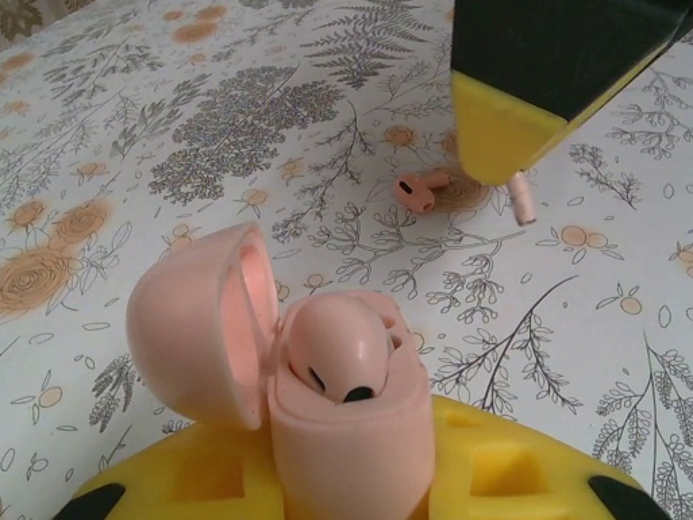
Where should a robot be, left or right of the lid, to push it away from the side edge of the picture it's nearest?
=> Left.
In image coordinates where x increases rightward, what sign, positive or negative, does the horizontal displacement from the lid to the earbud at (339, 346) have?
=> Positive.
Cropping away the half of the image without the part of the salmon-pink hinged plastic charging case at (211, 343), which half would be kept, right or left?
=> Left.
